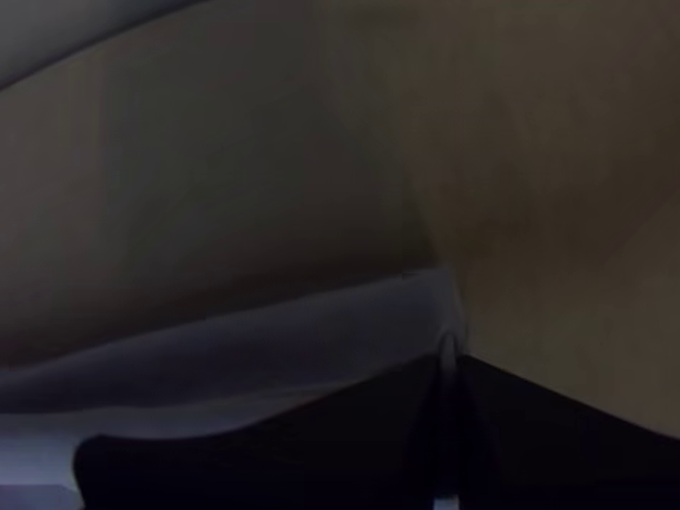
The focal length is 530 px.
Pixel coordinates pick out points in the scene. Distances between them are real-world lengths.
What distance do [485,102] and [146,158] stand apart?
0.482ft

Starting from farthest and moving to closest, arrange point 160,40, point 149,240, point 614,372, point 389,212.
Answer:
point 160,40, point 149,240, point 389,212, point 614,372

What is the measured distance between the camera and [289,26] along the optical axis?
22.2 cm

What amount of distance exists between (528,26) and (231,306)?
16.5cm

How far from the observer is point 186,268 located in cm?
20.5

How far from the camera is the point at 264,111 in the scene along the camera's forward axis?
0.699 ft

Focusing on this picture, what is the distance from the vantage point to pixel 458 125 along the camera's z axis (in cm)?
19.2

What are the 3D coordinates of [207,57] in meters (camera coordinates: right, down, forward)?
(-0.064, -0.089, 0.228)

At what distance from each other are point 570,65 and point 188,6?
0.190 metres

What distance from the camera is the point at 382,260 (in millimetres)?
187

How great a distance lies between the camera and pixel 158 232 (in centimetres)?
21.1

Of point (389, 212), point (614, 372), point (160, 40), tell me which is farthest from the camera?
point (160, 40)

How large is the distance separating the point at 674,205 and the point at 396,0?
145mm

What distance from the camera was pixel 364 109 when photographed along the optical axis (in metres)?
0.203

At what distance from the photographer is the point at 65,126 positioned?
24.1cm

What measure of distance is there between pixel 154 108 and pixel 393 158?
4.60 inches

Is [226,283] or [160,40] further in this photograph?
[160,40]

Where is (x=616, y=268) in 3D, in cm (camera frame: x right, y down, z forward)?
(9.6, 0.5, 16.7)

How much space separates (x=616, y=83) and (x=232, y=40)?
170 mm

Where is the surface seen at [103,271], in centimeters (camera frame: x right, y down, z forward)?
(-10.4, 0.8, 21.4)

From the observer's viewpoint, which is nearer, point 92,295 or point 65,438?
point 65,438

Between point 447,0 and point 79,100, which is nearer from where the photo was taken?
point 447,0

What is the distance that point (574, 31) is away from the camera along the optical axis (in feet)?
0.626
